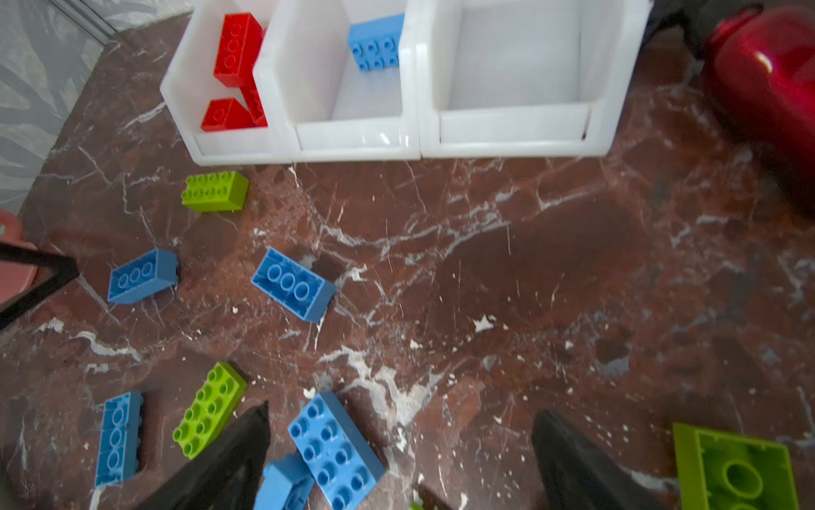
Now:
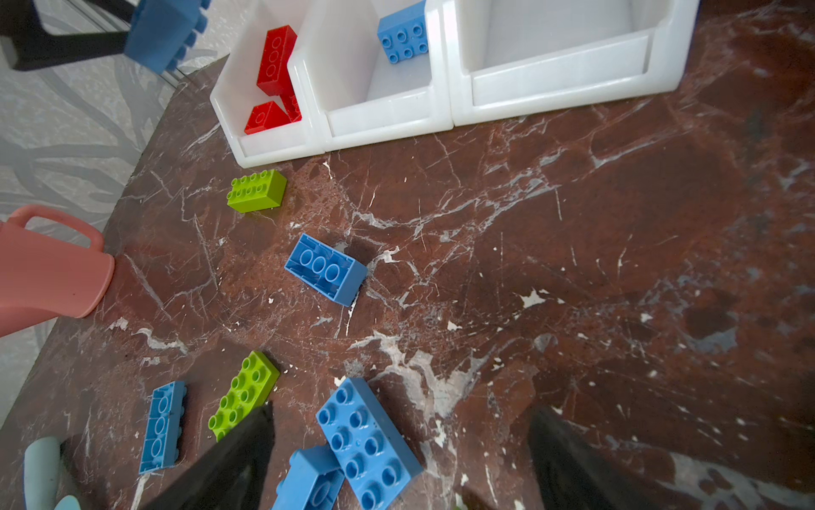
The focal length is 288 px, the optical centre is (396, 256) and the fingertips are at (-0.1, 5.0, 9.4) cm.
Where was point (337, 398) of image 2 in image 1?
[308, 413]
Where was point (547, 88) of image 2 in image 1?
[505, 138]
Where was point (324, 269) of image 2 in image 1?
[293, 286]
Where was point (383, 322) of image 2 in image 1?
[351, 338]
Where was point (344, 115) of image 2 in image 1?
[313, 130]
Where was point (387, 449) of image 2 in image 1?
[355, 457]
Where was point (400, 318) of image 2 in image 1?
[367, 335]
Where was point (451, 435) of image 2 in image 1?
[411, 441]
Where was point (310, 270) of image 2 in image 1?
[279, 285]
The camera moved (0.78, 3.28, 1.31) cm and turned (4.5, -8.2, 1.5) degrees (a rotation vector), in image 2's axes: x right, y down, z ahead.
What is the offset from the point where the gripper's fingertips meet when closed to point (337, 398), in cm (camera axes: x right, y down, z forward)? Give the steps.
Match in image 1: (308, 413)
Lens distortion: small
With the camera's turn undone = (308, 413) rotated by (-4.5, 8.2, -1.5) degrees = (353, 440)
Disparity in y = 440 - 398 = 42 px
Pixels from centre = 440 - 256 = 184 px
Depth = (focal length * move down - pixels from centre * move ahead) / disparity = (288 * 3.28 - 184 * 1.31) / 42 = (944.64 - 241.04) / 42 = 703.6 / 42 = 16.8 cm
Right of the camera ≈ -3.4 cm
Down from the camera ≈ 7.7 cm
From the fingertips = (right, down, depth) - fingertips = (-3.4, 7.7, 16.8) - (-0.1, 5.0, 9.4) = (-3.3, 2.7, 7.4) cm
Between the fingers? no
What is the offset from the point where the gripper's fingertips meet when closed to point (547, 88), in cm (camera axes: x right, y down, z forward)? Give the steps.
Match in image 1: (505, 138)
Lens distortion: small
With the camera's turn undone = (505, 138) rotated by (-4.5, 8.2, -1.5) degrees = (548, 153)
Disparity in y = 153 - 88 = 65 px
Pixels from centre = 153 - 256 = -103 px
Depth = (focal length * move down - pixels from centre * move ahead) / disparity = (288 * 3.28 - (-103) * 1.31) / 65 = (944.64 - (-134.93)) / 65 = 1079.57 / 65 = 16.6 cm
Right of the camera ≈ 8.8 cm
Down from the camera ≈ -9.1 cm
From the fingertips = (right, down, depth) - fingertips = (8.8, -9.1, 16.6) - (-0.1, 5.0, 9.4) = (8.9, -14.1, 7.2) cm
Between the fingers? no
